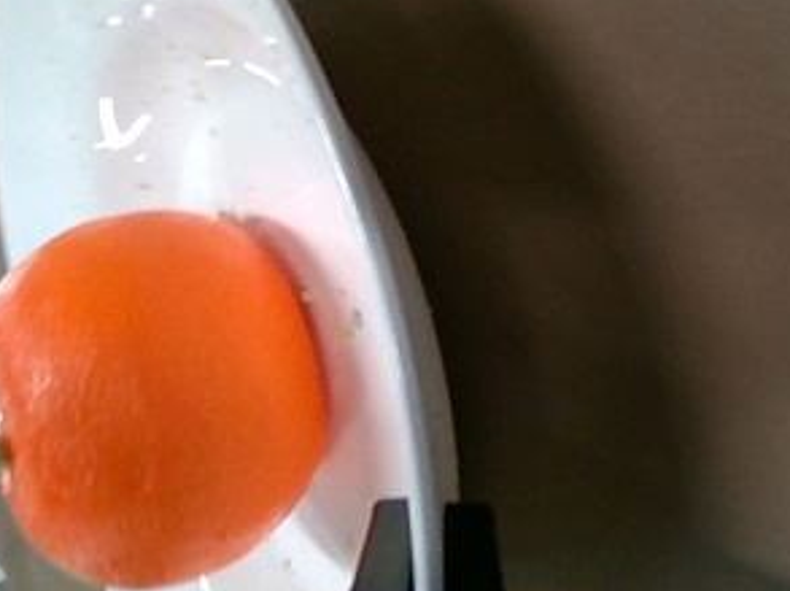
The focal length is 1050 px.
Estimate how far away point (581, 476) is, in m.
0.171
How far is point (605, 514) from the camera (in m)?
0.168
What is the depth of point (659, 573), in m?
0.162
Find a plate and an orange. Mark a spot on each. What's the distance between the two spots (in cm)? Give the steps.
Plate: at (157, 76), depth ≈ 22.6 cm
Orange: at (144, 352), depth ≈ 18.2 cm
Gap across the image ≈ 5.4 cm
Depth gap = 22.6 - 18.2 = 4.4 cm
Straight-line distance = √(gap across the image² + depth gap²) = √(5.4² + 4.4²) = 7.0 cm
